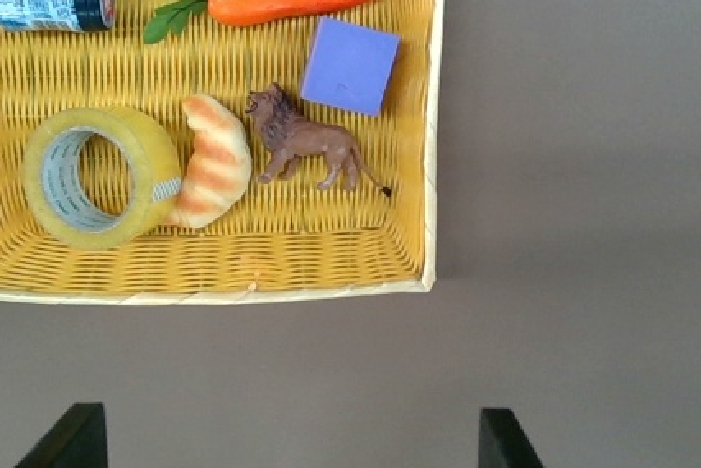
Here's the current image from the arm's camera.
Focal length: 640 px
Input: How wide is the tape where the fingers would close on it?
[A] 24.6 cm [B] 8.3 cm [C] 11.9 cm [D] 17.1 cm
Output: [C]
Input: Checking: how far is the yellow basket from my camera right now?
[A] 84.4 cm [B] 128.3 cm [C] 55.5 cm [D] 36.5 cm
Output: [C]
